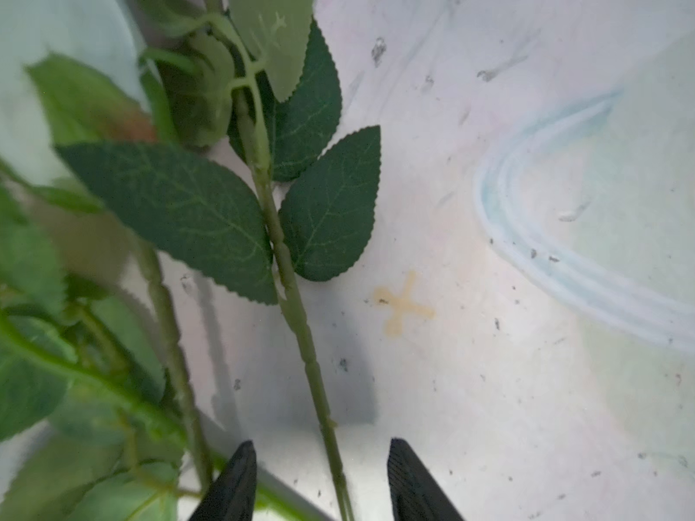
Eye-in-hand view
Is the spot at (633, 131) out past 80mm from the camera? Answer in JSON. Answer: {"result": true}
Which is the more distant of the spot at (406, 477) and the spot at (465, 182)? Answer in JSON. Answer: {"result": "spot at (465, 182)"}
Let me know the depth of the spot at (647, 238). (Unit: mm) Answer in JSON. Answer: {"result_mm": 131}
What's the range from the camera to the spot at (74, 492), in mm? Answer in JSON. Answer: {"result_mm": 81}
